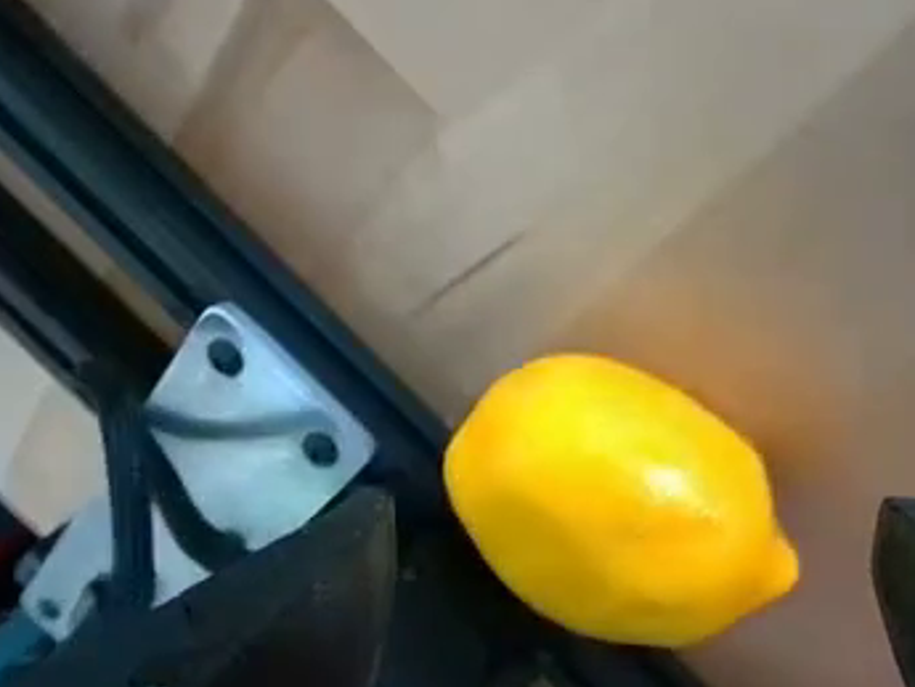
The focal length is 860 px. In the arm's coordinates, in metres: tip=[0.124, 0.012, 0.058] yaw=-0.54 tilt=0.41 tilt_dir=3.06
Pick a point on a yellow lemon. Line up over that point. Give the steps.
Yellow lemon: pixel (608, 486)
Going straight down, the gripper lands at: (721, 303)
Gap right in the image ≈ -0.010 m
Gap up in the image ≈ -0.021 m
Image right, in the arm's axes = (cos(yaw), sin(yaw)) = (cos(-0.54), sin(-0.54)) = (0.858, -0.514)
Image up, in the arm's axes = (-sin(yaw), cos(yaw)) = (0.514, 0.858)
Move = gap right × image right + gap up × image up = -0.010 × (0.858, -0.514) + (-0.021) × (0.514, 0.858) = (-0.019, -0.013) m
Goal = tip + move = (0.124, 0.012) + (-0.019, -0.013) = (0.105, -0.001) m
Distance to move = √((-0.019)² + (-0.013)²) = 0.023 m
Lined up before moving (within 0.02 m)? 0.023 ≥ 0.02, so no
